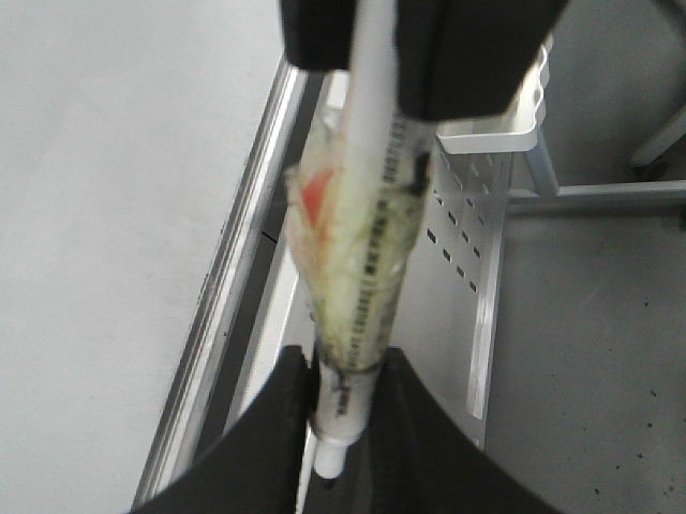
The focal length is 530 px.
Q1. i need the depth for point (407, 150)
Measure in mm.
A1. 76 mm.

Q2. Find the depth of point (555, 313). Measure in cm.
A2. 96.9 cm.

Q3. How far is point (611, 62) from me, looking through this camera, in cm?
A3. 113.6 cm.

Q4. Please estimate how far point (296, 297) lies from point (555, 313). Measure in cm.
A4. 81.9 cm.

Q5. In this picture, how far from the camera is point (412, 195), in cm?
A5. 8.1 cm.

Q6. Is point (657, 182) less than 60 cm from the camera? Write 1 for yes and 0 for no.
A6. 0

